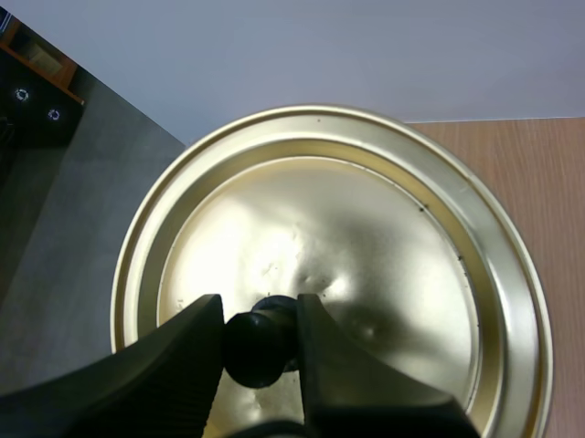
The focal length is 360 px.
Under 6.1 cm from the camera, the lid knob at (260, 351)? No
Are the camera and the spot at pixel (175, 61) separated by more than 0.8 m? No
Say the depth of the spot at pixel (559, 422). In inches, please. Depth: 10.8 in.
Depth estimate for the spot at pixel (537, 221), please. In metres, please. Approximately 0.327 m.
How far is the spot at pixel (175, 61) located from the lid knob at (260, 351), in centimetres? Straight line: 35.0 cm.
